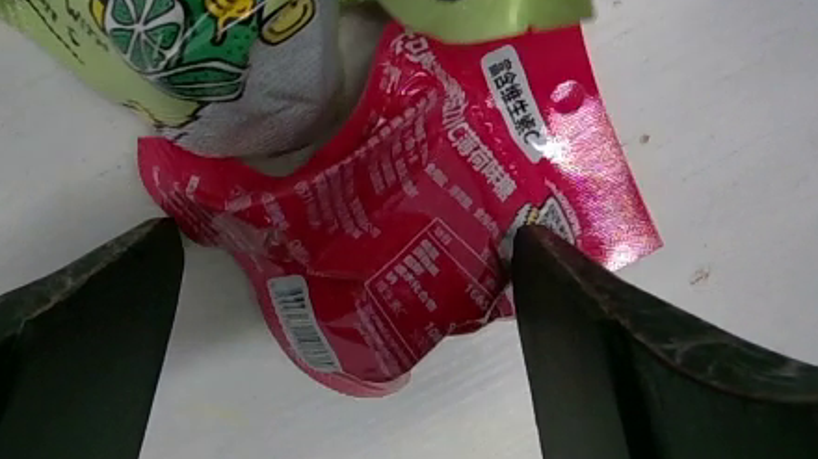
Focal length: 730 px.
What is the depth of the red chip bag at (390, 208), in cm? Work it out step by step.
Real span ~ 7.7 cm
Edge pixels: (248, 274), (603, 112)
Span in the image = sqrt((603 - 248)**2 + (274 - 112)**2) = 390 px
Depth = focal length * real span / span in the image = 730 * 7.7 / 390 = 14.4 cm
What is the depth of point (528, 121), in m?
0.141
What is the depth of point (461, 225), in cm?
13.9
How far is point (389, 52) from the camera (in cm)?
13.2
